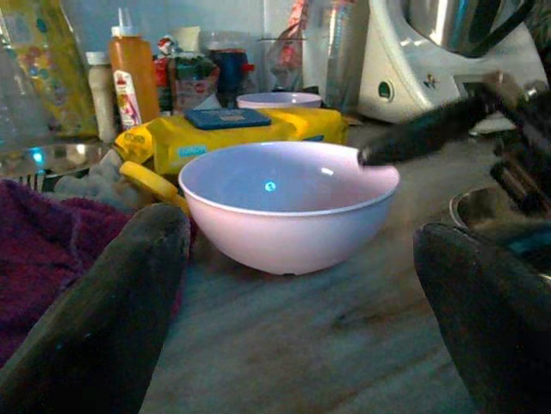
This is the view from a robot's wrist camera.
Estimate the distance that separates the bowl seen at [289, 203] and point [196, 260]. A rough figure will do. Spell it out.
three inches
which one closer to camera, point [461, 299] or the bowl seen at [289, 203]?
point [461, 299]
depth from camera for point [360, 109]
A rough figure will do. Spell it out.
twenty-seven inches
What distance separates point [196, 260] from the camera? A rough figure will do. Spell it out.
ten inches
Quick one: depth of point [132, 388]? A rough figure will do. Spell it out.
three inches
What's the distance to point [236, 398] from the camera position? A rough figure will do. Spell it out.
six inches
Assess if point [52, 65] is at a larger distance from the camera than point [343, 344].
yes
